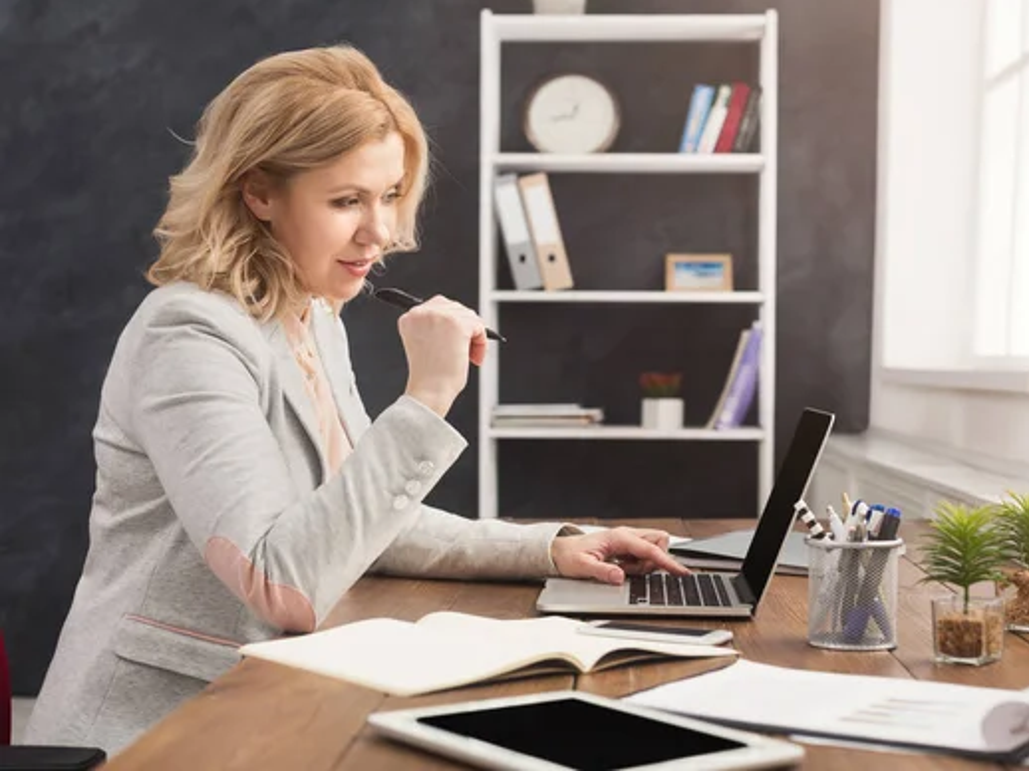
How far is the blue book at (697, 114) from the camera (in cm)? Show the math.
Edges: (705, 84), (688, 153)
Physical size across the line of sight ≈ 18.5 cm
Size in pixels = √((705 − 688)² + (153 − 84)²) = 71 px
Focal length ≈ 1490 px
Distance from the camera = focal length × physical size ÷ size in pixels = 1490 × 18.5 ÷ 71 = 388.2 cm
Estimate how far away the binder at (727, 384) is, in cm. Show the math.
Edges: (746, 329), (711, 429)
Physical size across the line of sight ≈ 27.9 cm
Size in pixels = √((746 − 711)² + (429 − 329)²) = 106 px
Distance from the camera = focal length × physical size ÷ size in pixels = 1490 × 27.9 ÷ 106 = 392.2 cm
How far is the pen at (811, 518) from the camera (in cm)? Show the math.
Edges: (797, 501), (824, 539)
Physical size across the line of sight ≈ 4.7 cm
Size in pixels = √((824 − 797)² + (539 − 501)²) = 47 px
Distance from the camera = focal length × physical size ÷ size in pixels = 1490 × 4.7 ÷ 47 = 149.0 cm
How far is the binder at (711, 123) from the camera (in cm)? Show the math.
Edges: (728, 84), (703, 153)
Physical size across the line of sight ≈ 19.1 cm
Size in pixels = √((728 − 703)² + (153 − 84)²) = 73 px
Distance from the camera = focal length × physical size ÷ size in pixels = 1490 × 19.1 ÷ 73 = 389.8 cm
